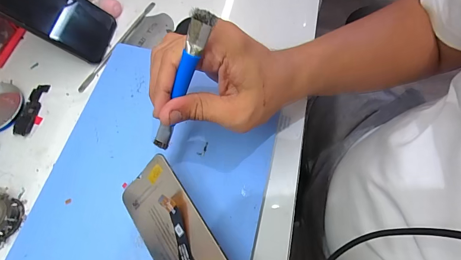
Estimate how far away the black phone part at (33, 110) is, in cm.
36.0
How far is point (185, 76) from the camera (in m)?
0.23
